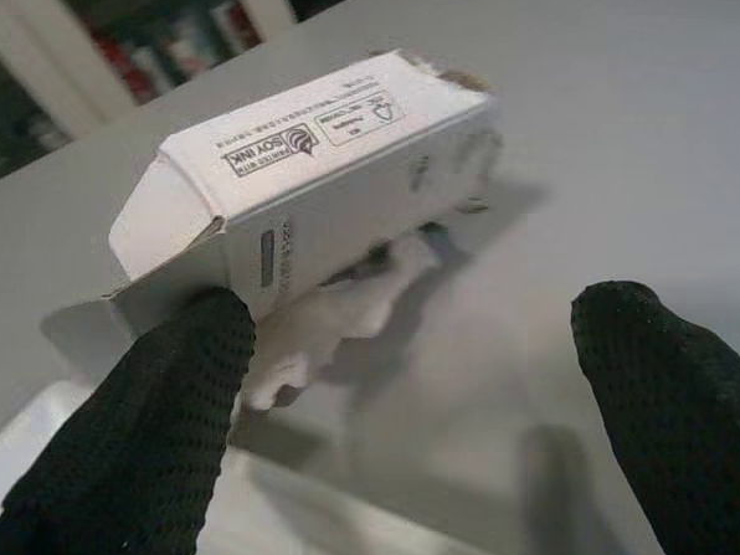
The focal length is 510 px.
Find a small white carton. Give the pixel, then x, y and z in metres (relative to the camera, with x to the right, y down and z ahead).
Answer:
[307, 162], at (-0.015, -0.027, 0.119)

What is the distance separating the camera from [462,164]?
15.3cm

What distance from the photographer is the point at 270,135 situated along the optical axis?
12.0 centimetres

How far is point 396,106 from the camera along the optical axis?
0.130 m

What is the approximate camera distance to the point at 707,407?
63mm

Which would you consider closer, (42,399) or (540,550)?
(540,550)

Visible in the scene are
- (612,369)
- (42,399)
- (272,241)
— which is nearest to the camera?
(612,369)

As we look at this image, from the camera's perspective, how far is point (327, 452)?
133 millimetres

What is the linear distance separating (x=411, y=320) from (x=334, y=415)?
0.121ft

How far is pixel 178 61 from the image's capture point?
33.59 inches

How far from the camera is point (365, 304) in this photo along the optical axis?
0.156 m

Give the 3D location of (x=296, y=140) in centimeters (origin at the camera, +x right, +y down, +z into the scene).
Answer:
(-1.8, -3.3, 12.1)

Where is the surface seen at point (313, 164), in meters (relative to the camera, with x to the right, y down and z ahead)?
(-0.013, -0.027, 0.119)

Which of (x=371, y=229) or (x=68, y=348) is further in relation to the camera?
(x=371, y=229)

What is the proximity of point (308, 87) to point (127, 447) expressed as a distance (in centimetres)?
10.2

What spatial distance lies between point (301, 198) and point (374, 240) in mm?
34

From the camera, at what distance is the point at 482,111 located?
140 millimetres

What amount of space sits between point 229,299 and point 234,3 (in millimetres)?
883
